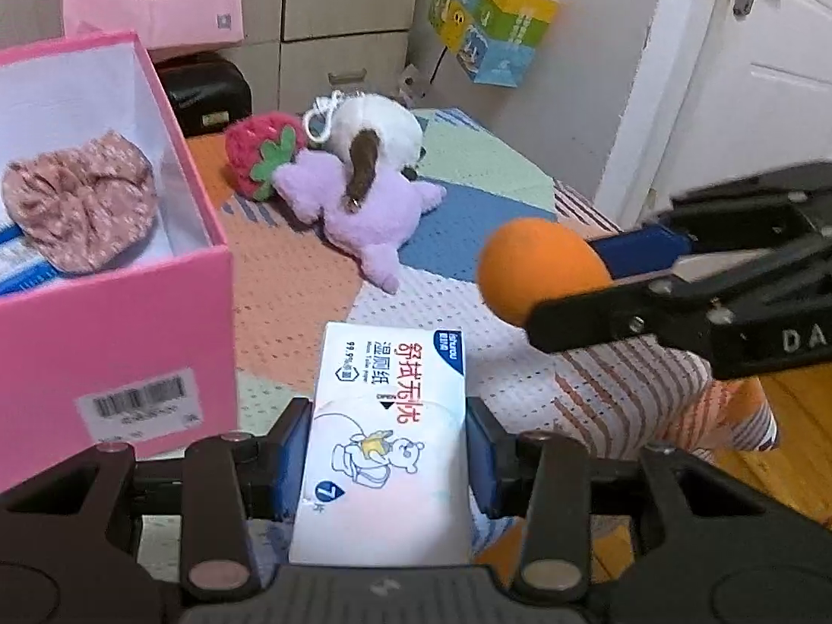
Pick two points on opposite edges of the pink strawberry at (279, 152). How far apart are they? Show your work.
Actual size ≈ 6.0 cm
Endpoints: (228, 165), (309, 146)
Apparent size = √((309 - 228)² + (165 - 146)²) = 83 px
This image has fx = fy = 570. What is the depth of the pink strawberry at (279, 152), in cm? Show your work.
Distance = focal length × actual size / apparent size = 570 × 6.0 / 83 = 41.2 cm
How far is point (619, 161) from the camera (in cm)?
91.3
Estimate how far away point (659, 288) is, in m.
0.153
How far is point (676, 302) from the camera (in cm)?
14.7
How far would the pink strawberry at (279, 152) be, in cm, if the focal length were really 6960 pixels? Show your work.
Distance = focal length × actual size / apparent size = 6960 × 6.0 / 83 = 503.1 cm
